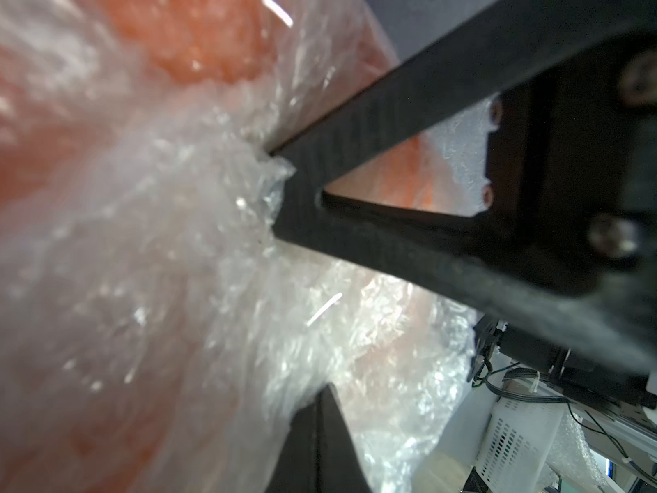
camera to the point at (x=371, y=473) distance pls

10.9cm

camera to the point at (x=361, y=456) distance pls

10.7cm

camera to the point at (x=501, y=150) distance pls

5.7cm

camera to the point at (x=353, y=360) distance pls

10.0cm

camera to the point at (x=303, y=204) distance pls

6.0cm

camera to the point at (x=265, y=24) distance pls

5.6cm

